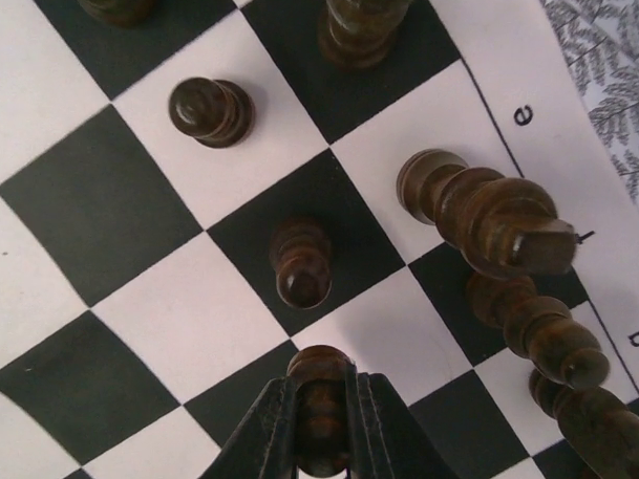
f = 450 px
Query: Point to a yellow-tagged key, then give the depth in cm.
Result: There isn't a yellow-tagged key in this view.
Query: Report the depth value at the spot at (x=381, y=95). Report lengths in cm. A rough figure will do.
Result: 11 centimetres
Query: Tell which is farther away: the spot at (x=386, y=41) or the spot at (x=28, y=292).
Result: the spot at (x=28, y=292)
Query: What distance separates the dark pawn located at (x=321, y=404) from the camera (cm)? A rough figure will do.
Result: 8 centimetres
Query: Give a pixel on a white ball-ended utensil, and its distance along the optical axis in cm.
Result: I can't find the white ball-ended utensil in this picture.
